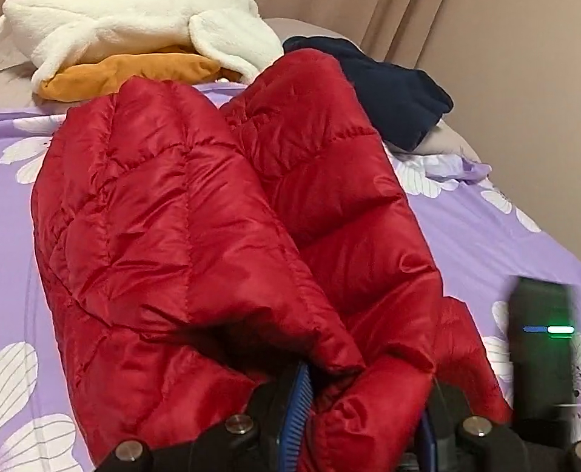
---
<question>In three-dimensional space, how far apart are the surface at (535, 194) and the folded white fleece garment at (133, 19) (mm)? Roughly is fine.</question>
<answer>around 1112 mm</answer>
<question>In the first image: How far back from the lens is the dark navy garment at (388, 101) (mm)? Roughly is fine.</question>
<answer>around 615 mm</answer>
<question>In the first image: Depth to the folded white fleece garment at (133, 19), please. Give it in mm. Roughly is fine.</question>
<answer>around 476 mm</answer>
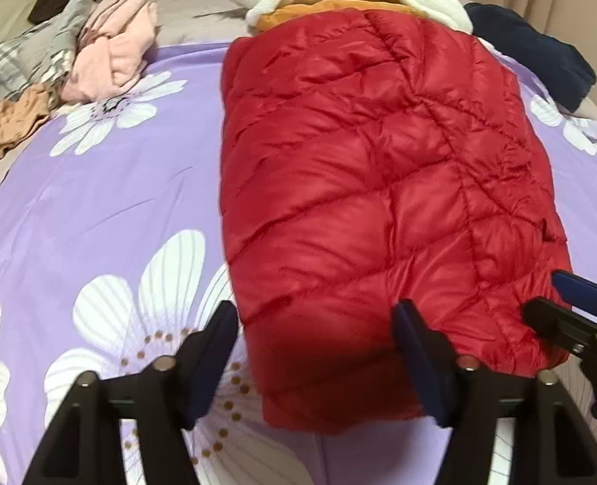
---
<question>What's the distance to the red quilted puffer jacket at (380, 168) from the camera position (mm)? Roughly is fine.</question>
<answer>around 121 mm</answer>
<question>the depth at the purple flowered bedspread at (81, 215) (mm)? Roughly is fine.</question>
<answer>around 243 mm</answer>
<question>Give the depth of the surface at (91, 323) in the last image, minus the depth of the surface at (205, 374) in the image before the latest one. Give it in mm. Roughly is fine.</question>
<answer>71 mm</answer>
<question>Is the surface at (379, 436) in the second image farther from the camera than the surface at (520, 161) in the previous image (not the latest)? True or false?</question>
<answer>false</answer>
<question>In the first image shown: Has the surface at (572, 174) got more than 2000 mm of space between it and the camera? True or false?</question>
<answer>false</answer>
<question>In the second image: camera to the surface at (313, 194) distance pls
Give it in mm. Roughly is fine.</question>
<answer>around 120 mm</answer>
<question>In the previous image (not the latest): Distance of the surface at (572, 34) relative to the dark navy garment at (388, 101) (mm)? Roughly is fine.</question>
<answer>around 766 mm</answer>
